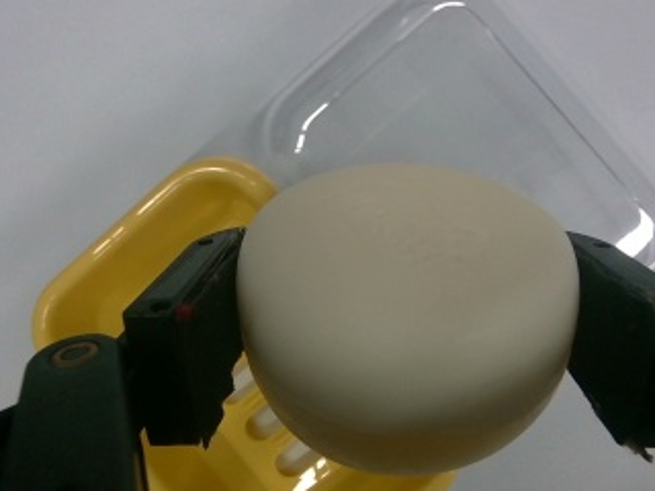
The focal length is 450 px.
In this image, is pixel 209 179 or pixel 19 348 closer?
pixel 209 179

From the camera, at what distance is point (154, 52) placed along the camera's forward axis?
178mm

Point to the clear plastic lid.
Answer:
[494, 113]

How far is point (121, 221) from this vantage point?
0.467 feet

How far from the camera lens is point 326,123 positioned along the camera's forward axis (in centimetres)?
17.0

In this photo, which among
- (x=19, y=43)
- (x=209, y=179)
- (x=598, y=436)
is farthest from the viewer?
(x=19, y=43)

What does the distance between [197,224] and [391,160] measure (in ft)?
0.245

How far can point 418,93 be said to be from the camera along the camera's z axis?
16.5 centimetres

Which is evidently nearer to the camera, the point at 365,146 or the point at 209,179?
the point at 209,179

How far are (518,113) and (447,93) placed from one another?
2.8 cm

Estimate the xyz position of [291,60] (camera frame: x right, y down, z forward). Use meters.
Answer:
(-0.013, -0.071, 0.171)

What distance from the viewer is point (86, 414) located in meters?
0.057

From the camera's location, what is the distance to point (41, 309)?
0.144m

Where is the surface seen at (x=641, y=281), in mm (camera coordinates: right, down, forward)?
(53, 6, 71)

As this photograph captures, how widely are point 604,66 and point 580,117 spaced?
0.021m

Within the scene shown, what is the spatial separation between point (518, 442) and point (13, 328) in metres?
0.211

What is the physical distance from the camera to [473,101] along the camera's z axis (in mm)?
162

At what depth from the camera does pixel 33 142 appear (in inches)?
7.37

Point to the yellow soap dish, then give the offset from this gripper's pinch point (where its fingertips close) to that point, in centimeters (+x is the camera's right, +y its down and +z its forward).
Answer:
(142, 240), offset (-7.7, -0.9, 3.5)
